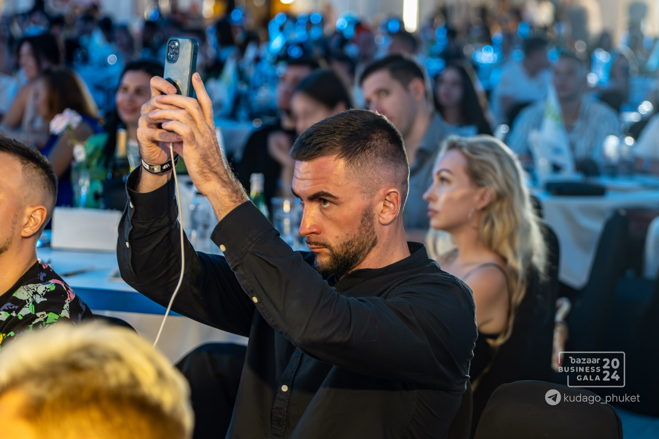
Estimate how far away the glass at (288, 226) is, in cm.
533.3
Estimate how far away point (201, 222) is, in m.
4.917
